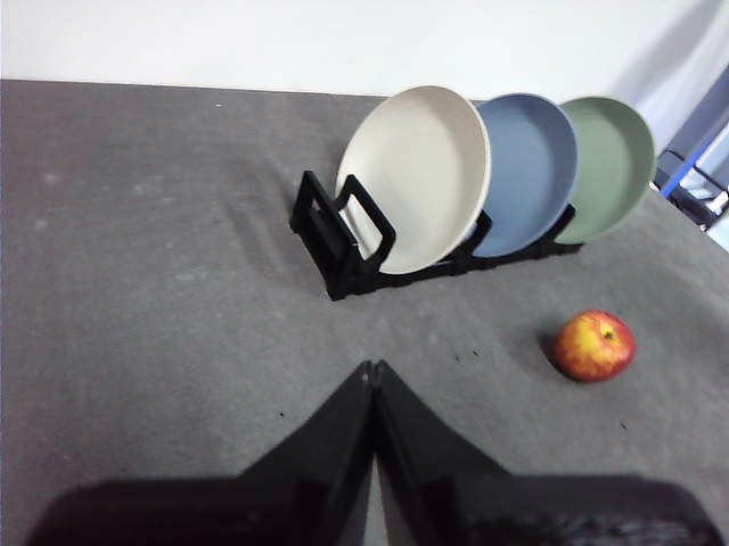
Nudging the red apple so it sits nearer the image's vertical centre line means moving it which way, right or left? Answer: left
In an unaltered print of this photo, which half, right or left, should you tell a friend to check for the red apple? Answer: right
